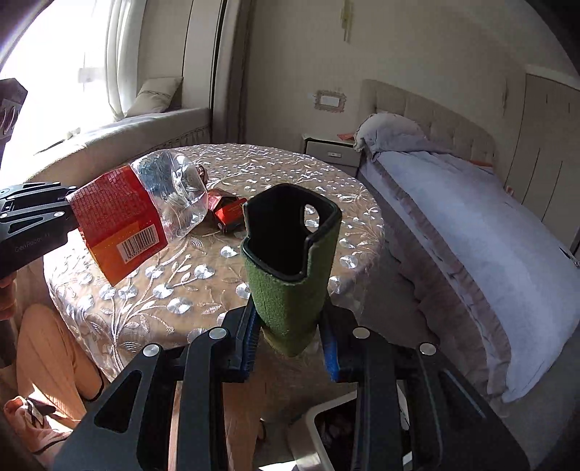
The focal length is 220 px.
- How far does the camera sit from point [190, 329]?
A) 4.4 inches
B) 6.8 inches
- B) 6.8 inches
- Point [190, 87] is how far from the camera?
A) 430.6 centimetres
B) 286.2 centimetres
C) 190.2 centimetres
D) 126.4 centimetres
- D) 126.4 centimetres
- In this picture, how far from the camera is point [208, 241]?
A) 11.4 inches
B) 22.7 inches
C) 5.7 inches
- A) 11.4 inches
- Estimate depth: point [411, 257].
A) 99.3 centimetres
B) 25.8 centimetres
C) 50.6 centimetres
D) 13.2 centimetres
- A) 99.3 centimetres
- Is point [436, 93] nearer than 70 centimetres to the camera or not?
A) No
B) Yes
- A) No
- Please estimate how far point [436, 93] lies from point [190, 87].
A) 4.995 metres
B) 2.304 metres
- B) 2.304 metres
